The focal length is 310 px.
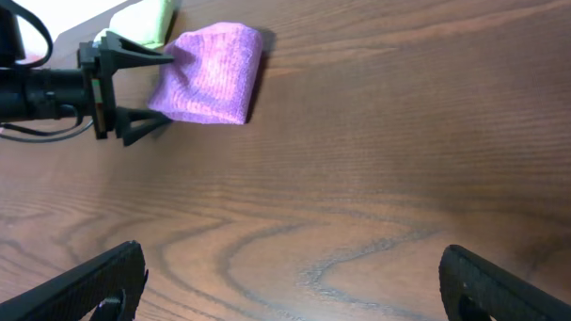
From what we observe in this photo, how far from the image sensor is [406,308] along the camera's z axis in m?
0.212

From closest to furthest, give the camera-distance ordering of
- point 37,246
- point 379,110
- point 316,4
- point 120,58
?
point 379,110, point 120,58, point 316,4, point 37,246

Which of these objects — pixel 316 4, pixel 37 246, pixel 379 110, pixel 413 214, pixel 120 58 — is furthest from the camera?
pixel 37 246

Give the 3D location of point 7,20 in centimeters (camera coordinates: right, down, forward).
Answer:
(-28.2, -14.2, 30.8)

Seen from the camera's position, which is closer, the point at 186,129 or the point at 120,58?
the point at 120,58

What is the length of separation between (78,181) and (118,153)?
0.299 ft

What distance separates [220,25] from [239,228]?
0.253 m

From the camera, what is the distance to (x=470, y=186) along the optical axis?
0.730 feet

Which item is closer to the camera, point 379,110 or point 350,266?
point 350,266

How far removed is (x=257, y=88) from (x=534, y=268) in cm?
31.1

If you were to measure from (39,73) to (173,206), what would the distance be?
19.9 centimetres

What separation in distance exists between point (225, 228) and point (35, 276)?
33.7cm

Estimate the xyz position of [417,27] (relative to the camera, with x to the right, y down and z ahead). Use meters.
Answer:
(0.132, -0.133, 0.301)

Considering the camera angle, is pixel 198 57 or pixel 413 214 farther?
pixel 198 57

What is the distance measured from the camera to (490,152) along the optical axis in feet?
0.738

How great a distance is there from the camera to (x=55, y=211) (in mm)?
486

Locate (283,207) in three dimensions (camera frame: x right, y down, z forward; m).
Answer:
(-0.002, 0.045, 0.291)

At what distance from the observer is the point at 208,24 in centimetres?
50.1

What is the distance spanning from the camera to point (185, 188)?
1.197 ft

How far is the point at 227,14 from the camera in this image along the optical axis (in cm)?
48.3

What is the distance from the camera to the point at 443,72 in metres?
0.269

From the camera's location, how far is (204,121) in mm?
381

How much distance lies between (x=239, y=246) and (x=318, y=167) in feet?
0.355
